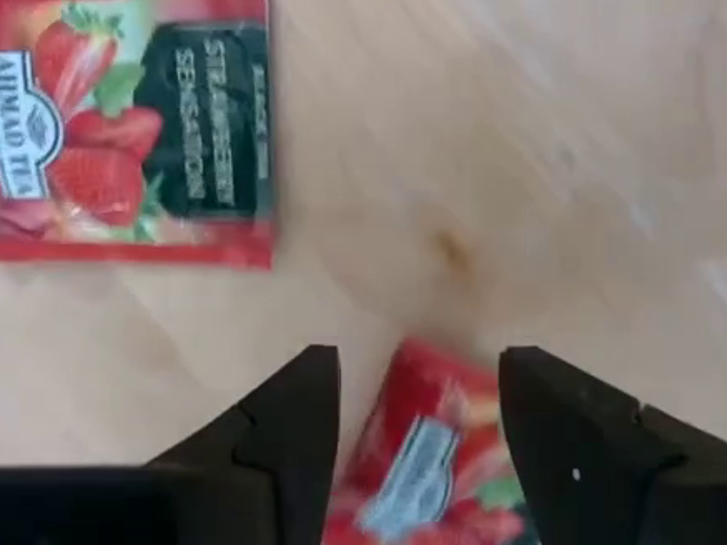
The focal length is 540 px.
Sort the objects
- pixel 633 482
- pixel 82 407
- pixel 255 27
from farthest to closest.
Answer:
pixel 82 407, pixel 255 27, pixel 633 482

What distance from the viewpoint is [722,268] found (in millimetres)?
113

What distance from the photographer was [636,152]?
0.361ft

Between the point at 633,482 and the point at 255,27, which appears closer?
the point at 633,482

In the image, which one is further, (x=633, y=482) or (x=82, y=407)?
(x=82, y=407)

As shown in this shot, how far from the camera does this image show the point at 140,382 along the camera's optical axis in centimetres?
14.7

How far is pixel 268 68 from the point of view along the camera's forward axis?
118 millimetres

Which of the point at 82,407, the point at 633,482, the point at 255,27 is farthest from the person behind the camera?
the point at 82,407

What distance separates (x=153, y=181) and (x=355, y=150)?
0.050 meters

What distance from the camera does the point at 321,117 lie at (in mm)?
119

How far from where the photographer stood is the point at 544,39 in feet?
0.353

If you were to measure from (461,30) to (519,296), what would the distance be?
5.9cm

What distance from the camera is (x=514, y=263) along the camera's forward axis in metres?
0.121

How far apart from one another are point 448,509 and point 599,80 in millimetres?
106

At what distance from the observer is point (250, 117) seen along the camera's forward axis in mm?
121

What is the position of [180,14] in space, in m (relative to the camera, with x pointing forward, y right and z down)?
(0.118, -0.041, -0.057)

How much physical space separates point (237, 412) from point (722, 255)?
0.104 m

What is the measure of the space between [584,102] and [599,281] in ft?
0.128

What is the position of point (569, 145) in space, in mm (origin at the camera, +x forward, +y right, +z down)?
(112, 43, -27)

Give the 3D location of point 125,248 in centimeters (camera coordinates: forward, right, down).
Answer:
(13.5, -6.0, -0.6)

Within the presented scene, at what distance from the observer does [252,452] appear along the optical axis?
0.061 meters

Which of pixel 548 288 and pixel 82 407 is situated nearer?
pixel 548 288

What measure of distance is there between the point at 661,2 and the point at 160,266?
12.5 cm
